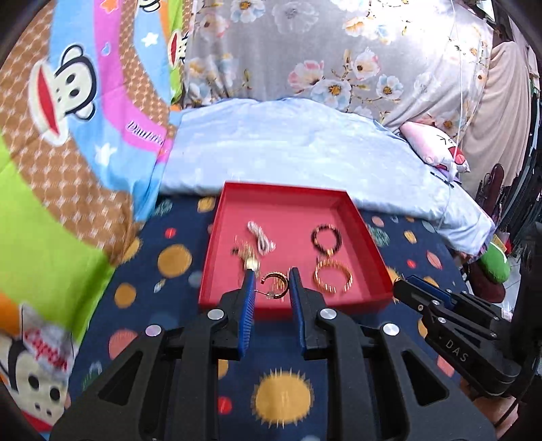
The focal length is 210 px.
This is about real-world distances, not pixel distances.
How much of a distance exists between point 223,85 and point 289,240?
38.53 inches

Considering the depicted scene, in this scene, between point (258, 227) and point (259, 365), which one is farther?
point (258, 227)

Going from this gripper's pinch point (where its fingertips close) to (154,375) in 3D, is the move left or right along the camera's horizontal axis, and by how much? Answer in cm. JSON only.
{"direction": "left", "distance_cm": 3.8}

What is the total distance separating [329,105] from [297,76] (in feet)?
0.79

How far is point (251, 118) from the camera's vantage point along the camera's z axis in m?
0.78

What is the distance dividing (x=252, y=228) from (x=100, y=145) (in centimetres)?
37.1

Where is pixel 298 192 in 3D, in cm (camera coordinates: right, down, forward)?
(5.2, -5.3, 39.4)

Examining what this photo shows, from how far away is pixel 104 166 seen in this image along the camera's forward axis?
307 millimetres

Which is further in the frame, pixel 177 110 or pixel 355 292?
pixel 177 110

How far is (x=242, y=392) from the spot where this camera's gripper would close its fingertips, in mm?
153

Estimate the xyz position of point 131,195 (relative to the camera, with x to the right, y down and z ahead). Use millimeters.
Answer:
(-243, -43, 303)

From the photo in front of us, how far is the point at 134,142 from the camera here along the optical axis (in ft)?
1.26

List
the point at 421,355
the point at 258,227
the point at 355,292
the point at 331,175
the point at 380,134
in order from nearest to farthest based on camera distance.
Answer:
the point at 421,355, the point at 355,292, the point at 258,227, the point at 331,175, the point at 380,134

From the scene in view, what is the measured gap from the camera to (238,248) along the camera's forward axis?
31.9 centimetres

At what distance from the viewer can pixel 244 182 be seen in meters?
0.38

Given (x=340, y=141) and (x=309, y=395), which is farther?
(x=340, y=141)

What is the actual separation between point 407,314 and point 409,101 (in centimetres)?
116.7

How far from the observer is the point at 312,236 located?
0.35 metres

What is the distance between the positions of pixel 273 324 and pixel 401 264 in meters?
0.26

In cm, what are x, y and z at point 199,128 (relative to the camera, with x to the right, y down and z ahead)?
(-24.2, -30.8, 62.2)

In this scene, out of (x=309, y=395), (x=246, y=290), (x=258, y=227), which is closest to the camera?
(x=246, y=290)

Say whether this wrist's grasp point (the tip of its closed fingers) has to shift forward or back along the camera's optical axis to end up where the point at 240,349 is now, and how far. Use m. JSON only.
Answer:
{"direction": "back", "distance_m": 0.065}

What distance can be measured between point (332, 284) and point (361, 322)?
0.238 ft

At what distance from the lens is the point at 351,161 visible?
22.53 inches

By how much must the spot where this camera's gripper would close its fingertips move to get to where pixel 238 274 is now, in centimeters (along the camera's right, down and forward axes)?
(-4.5, 4.0, 15.2)

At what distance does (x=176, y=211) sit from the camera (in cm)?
37.1

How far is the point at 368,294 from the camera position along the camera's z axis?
27.3 cm
